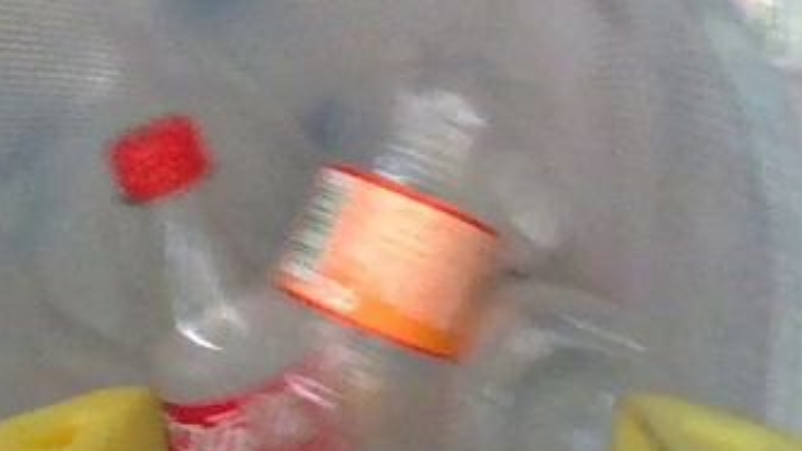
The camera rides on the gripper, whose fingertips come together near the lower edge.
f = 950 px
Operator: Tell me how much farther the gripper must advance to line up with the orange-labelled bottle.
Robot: 148 mm
